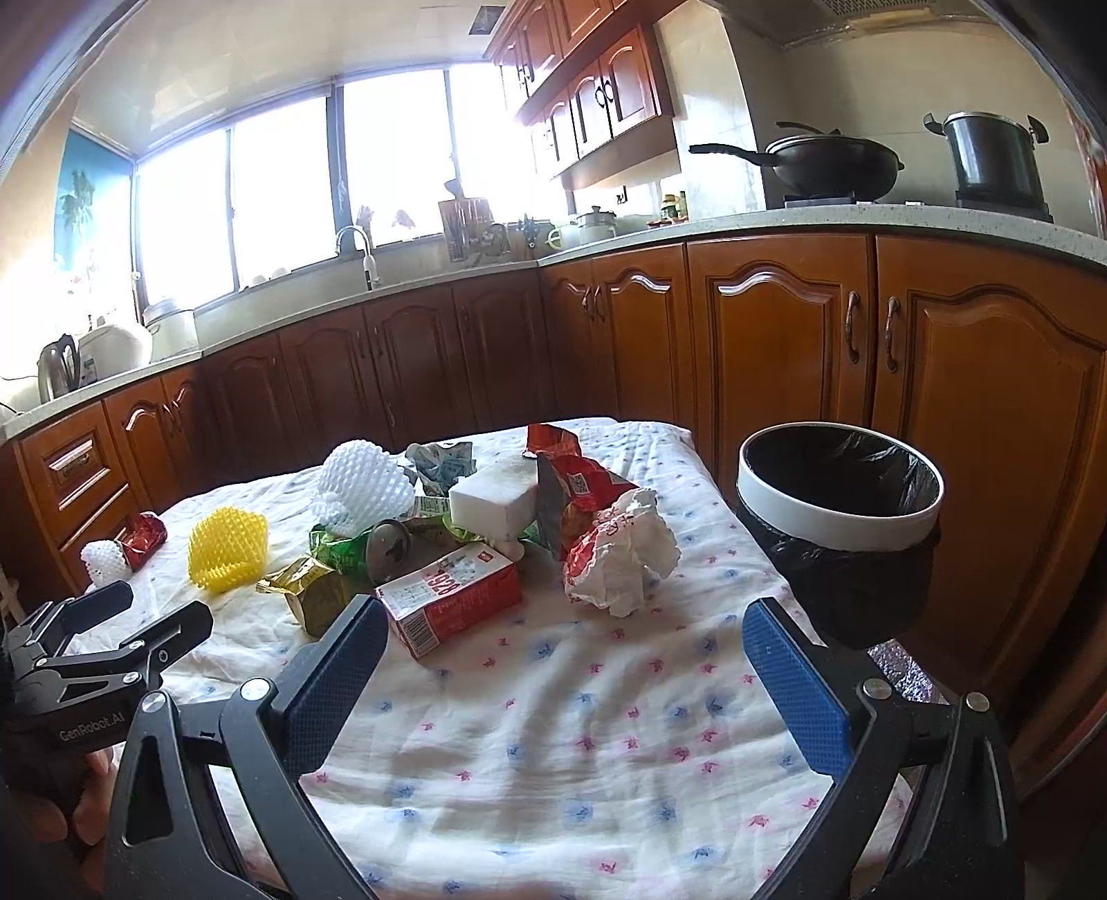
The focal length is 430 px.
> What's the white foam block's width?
5.8 centimetres
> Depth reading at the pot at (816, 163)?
57.1 centimetres
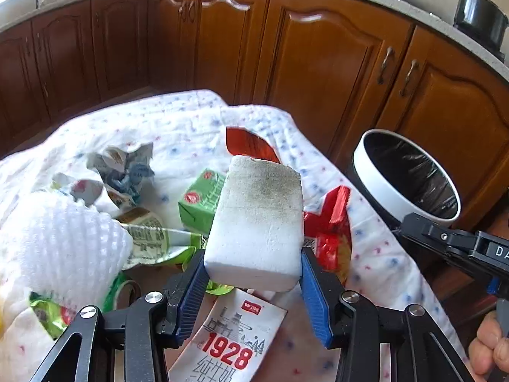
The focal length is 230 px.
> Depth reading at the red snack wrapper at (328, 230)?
16.5 centimetres
